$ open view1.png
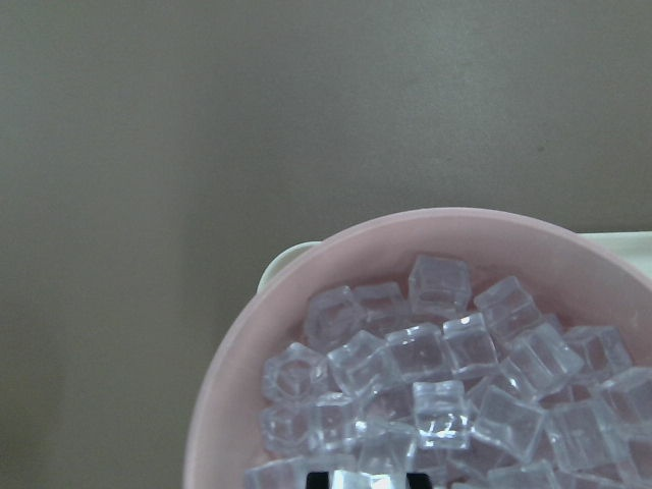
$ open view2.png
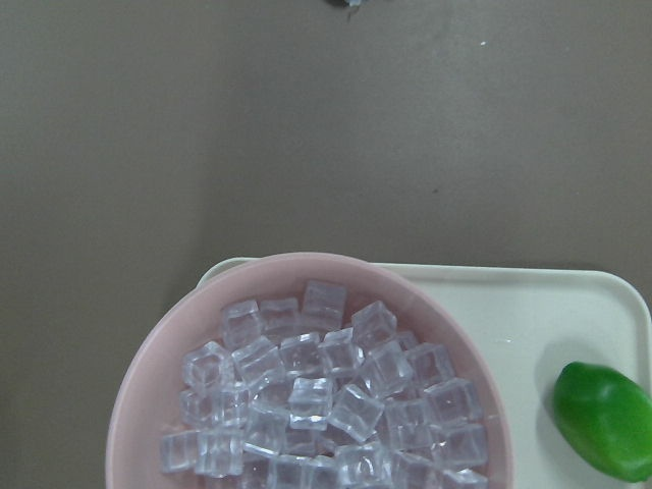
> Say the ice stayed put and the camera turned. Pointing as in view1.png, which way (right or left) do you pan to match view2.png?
Right
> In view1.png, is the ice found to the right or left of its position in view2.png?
Right
